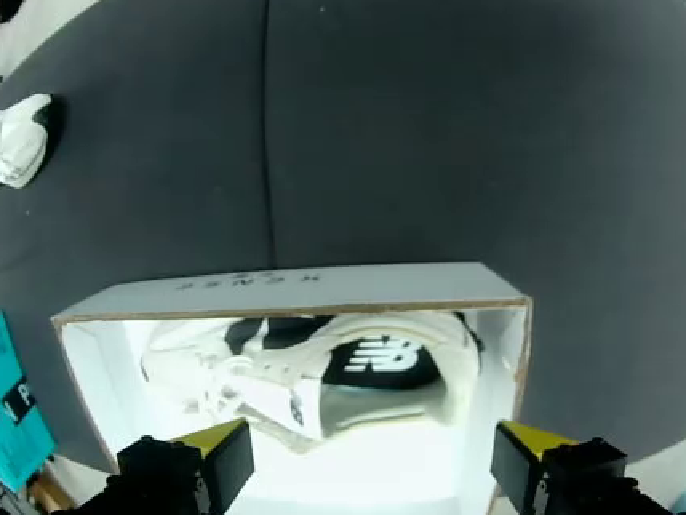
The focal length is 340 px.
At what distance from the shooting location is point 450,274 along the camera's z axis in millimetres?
237

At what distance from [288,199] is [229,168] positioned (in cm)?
6.2

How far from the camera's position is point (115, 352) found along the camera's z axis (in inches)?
11.54

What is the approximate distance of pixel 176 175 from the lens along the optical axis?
0.283 m

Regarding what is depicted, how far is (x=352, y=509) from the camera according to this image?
322mm

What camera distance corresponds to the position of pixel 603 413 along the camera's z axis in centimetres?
27.6

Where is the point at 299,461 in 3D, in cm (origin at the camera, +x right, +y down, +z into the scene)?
(-5.2, 22.1, 32.1)

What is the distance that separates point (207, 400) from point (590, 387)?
0.372 m

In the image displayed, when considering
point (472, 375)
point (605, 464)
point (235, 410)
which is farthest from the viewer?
point (235, 410)

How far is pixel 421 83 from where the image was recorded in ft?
0.814

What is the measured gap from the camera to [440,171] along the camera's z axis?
25.9 cm

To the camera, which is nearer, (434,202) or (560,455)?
(560,455)

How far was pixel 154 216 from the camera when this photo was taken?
29.3 cm

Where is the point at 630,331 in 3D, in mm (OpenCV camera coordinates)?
(306, 69, 257)

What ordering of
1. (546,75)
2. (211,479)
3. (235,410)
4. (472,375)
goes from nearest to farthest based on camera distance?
(211,479) → (472,375) → (235,410) → (546,75)

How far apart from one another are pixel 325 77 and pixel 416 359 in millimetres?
239

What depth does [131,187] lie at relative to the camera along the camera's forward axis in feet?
0.952

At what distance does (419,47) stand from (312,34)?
3.61 inches

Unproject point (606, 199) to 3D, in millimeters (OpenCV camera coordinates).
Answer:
(242, -64, 242)

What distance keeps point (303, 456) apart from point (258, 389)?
180mm

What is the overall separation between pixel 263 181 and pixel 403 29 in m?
0.179

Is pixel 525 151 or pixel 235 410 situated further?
pixel 525 151

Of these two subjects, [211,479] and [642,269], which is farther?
[642,269]
